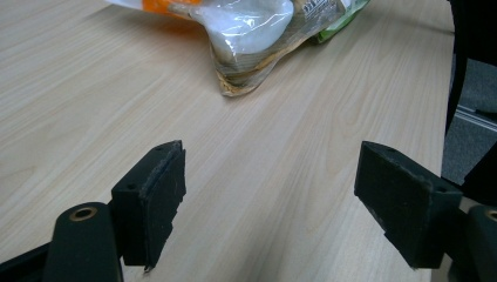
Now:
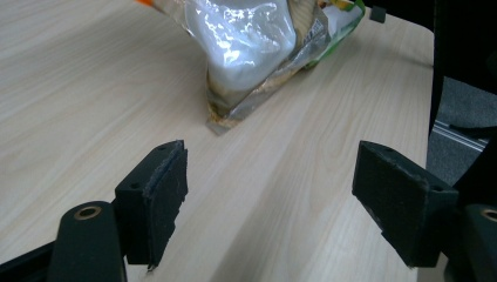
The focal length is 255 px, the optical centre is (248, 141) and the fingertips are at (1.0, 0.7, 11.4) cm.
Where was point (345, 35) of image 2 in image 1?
[360, 8]
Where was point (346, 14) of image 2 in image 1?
out of view
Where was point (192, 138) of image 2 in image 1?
[211, 108]
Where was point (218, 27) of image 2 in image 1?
out of view
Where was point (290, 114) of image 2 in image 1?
[305, 85]
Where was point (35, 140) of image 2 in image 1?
[68, 113]
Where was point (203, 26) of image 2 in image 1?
out of view
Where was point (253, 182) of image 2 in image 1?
[270, 148]
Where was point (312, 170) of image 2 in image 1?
[328, 137]
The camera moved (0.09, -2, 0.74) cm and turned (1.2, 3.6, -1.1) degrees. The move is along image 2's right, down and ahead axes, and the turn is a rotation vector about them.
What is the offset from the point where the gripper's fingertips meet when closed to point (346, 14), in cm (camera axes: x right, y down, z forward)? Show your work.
In image 1: out of view, so can't triangulate
Estimated depth ≈ 26.4 cm
Right of the camera = (x - centre x) × depth / focal length = (346 - 248) × 26.4 / 255 = 10.1 cm
Down from the camera = (y - centre y) × depth / focal length = (14 - 141) × 26.4 / 255 = -13.1 cm
From the fingertips = (right, down, depth) - fingertips = (10.1, -13.1, 26.4) - (1.0, 0.7, 11.4) = (9.1, -13.8, 15.0) cm
Between the fingers? no
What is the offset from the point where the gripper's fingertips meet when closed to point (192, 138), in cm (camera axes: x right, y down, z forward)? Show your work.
In image 1: (211, 108)
Lens distortion: small
Corrected for the turn = (211, 108) rotated by (-1.2, -3.6, 1.1) degrees = (195, 112)
Shift in y = 112 - 138 = -26 px
Pixels from centre = 112 - 141 = -29 px
Depth = (focal length × move down - pixels from centre × move ahead) / shift = (255 × (-2) - (-29) × 0.74) / (-26) = (-510 - (-21.46)) / (-26) = -488.54 / (-26) = 18.8 cm
Right of the camera = (x - centre x) × depth / focal length = (192 - 248) × 18.8 / 255 = -4.1 cm
Down from the camera = (y - centre y) × depth / focal length = (138 - 141) × 18.8 / 255 = -0.2 cm
From the fingertips = (right, down, depth) - fingertips = (-4.1, -0.2, 18.8) - (1.0, 0.7, 11.4) = (-5.1, -0.9, 7.4) cm
Between the fingers? no
